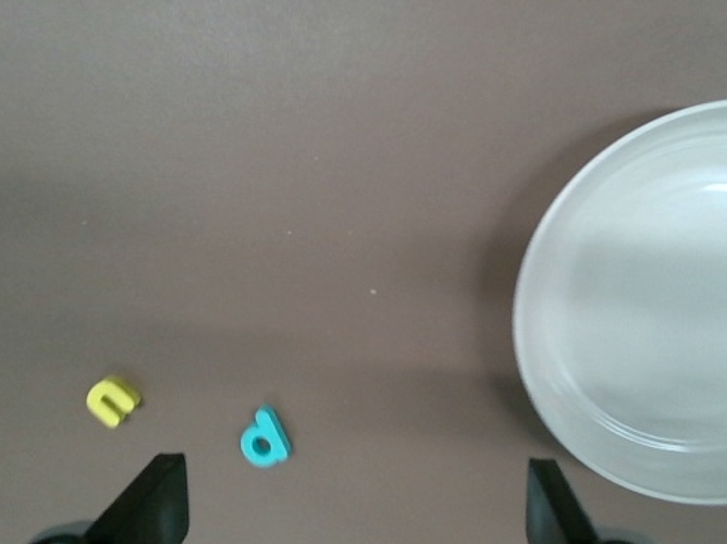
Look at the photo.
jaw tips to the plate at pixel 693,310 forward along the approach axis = 0.13 metres
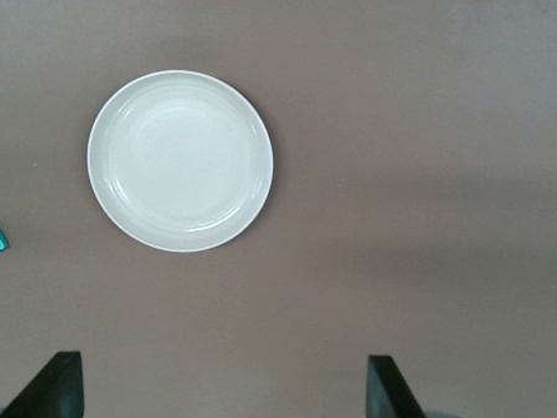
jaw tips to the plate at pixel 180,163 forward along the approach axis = 0.39 metres
